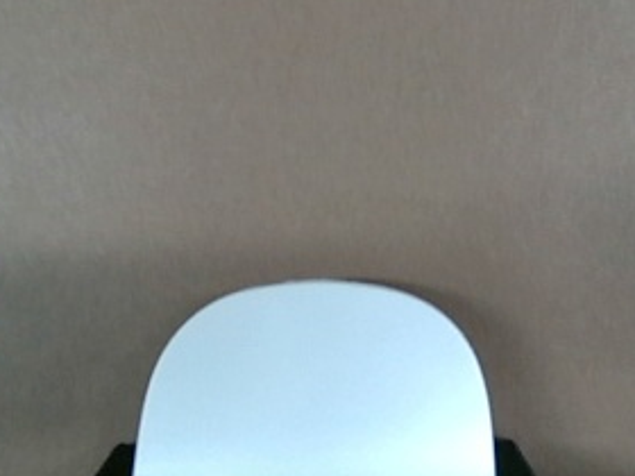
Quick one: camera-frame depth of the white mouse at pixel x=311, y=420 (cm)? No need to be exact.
14 cm.

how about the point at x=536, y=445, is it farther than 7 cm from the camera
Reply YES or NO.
YES.

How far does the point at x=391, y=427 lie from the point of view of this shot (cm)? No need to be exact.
14 cm.

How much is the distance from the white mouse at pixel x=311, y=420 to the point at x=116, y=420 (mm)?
39 mm.

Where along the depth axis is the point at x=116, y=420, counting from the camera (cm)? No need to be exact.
16 cm.

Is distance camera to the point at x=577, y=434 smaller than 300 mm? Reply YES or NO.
YES.

